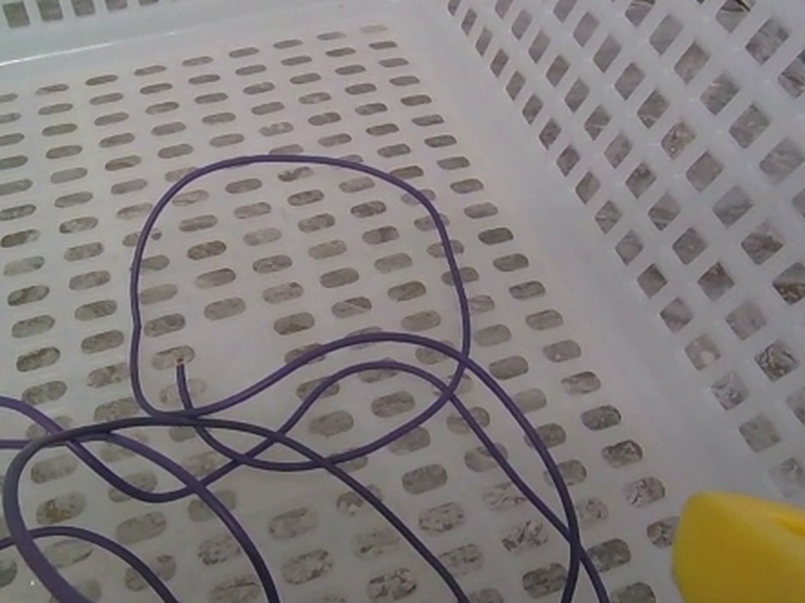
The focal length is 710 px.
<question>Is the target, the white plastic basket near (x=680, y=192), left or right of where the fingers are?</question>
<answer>right</answer>
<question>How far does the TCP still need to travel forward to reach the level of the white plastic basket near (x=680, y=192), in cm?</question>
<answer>9.1 centimetres</answer>
